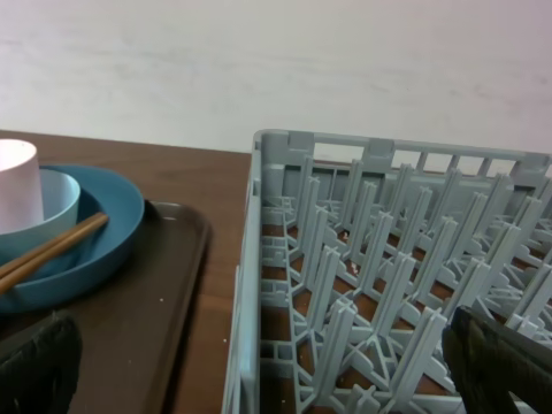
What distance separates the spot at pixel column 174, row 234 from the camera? 40.4 cm
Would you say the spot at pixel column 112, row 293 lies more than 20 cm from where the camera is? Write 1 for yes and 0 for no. 1
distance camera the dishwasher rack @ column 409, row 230 40.1 cm
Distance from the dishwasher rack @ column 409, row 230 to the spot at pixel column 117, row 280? 29.7 cm
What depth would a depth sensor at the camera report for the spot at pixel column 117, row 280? 33.5 cm
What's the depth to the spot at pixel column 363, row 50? 54.3 cm
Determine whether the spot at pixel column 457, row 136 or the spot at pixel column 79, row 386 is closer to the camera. the spot at pixel column 79, row 386
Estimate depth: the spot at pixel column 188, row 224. 42.1 cm
